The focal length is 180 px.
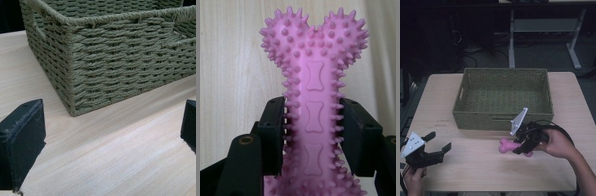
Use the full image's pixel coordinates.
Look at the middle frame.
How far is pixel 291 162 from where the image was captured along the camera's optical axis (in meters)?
0.074

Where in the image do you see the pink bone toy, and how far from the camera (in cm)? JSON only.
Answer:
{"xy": [315, 106], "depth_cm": 7.4}

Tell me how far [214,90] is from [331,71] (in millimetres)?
155

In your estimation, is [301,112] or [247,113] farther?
[247,113]

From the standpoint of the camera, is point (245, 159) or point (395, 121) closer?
point (245, 159)

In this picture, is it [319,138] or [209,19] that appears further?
[209,19]

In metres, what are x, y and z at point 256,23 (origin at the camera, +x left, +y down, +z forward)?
(0.047, -0.084, 0.198)

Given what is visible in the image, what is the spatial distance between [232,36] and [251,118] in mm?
96

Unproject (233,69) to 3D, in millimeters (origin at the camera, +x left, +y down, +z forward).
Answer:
(70, -31, 191)

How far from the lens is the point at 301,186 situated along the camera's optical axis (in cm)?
7.3

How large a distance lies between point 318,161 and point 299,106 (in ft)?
0.078

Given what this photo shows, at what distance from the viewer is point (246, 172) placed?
50 millimetres

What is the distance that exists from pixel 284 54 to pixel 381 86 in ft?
0.448

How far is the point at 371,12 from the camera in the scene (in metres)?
0.193

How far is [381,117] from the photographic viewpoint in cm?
17.5

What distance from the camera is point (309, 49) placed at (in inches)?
2.93

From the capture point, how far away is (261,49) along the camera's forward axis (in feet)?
0.633

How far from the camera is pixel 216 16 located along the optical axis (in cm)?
20.2
